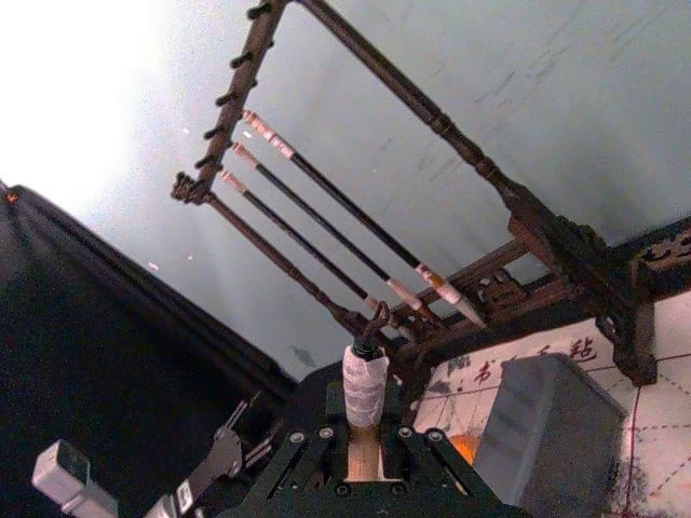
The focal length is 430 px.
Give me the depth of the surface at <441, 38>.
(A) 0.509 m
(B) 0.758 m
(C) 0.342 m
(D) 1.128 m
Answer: C
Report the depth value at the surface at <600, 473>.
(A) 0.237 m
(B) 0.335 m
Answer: A
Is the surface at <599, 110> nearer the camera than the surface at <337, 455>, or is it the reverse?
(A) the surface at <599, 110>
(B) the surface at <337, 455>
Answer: B
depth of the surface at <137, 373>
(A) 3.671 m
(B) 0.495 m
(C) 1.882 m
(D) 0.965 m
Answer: D
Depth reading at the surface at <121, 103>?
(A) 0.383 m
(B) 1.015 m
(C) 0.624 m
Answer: C
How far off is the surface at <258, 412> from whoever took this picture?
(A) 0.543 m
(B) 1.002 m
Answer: A
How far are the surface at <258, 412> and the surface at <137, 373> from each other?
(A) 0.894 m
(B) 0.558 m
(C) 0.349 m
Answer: B
